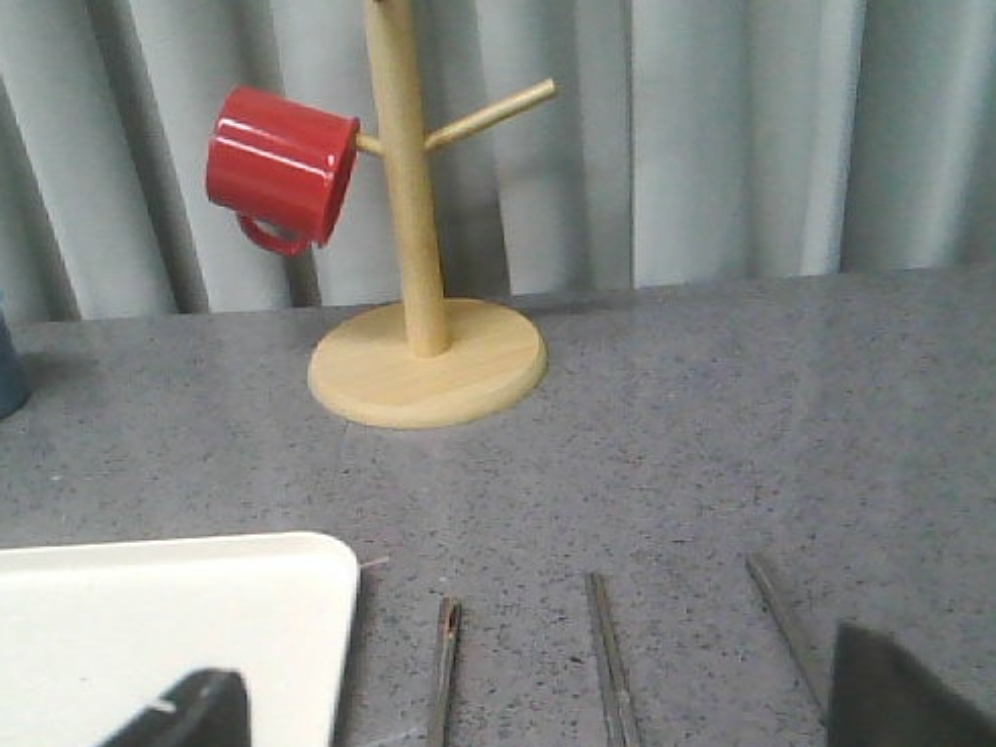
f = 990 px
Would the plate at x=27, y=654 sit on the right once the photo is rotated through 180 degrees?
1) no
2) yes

2) yes

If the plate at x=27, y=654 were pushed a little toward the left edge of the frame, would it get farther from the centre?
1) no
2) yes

2) yes

